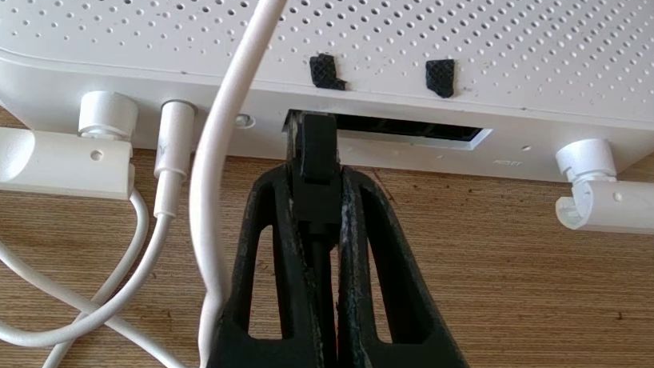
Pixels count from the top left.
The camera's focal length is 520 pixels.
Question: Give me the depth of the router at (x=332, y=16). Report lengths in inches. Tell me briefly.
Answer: It's 5.8 inches away.

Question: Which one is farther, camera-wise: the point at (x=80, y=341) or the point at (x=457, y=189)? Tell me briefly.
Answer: The point at (x=457, y=189) is farther.

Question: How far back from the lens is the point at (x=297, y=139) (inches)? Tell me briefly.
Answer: 4.7 inches.

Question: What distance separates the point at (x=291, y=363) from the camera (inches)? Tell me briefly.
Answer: I'd estimate 3.1 inches.

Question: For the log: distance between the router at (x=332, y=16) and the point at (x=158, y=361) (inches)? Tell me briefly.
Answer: The distance is about 4.1 inches.

